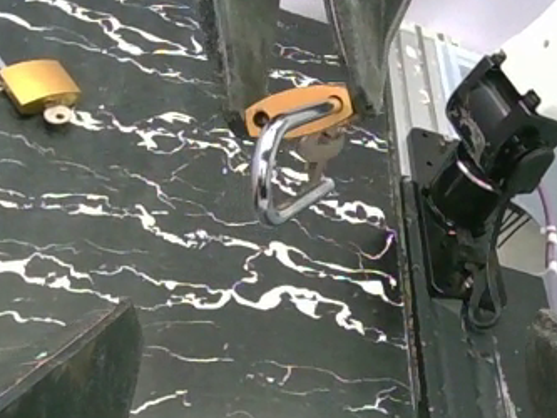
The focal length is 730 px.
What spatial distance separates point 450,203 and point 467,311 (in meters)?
0.095

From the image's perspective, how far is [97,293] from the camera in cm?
47.3

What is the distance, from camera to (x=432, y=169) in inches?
25.99

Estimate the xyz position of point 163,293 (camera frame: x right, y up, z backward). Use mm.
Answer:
(-76, -57, -489)

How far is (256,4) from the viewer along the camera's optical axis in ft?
0.704

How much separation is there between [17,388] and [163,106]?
1.731 feet

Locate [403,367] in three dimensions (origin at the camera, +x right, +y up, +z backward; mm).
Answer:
(90, -113, -508)

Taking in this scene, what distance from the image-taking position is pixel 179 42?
2.233ft

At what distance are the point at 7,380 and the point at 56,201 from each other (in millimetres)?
426

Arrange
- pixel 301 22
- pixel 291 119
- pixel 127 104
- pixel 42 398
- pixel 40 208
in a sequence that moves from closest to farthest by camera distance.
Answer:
1. pixel 42 398
2. pixel 291 119
3. pixel 40 208
4. pixel 127 104
5. pixel 301 22

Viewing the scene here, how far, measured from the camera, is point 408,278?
22.32 inches

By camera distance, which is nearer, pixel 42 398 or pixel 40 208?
pixel 42 398

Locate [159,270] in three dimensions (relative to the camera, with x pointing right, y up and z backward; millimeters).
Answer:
(-80, -42, -501)

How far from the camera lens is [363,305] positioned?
53.5 centimetres

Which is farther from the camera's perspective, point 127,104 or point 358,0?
point 127,104

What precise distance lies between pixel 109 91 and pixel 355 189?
8.59 inches

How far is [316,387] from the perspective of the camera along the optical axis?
475mm

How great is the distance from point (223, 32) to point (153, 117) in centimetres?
41.5

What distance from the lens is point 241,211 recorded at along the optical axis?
1.842 feet

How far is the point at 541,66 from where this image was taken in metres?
0.507

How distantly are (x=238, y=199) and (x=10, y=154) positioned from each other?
16.5 centimetres

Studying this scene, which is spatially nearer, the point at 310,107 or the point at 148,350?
the point at 310,107

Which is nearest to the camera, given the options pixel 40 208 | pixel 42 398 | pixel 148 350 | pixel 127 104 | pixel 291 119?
pixel 42 398
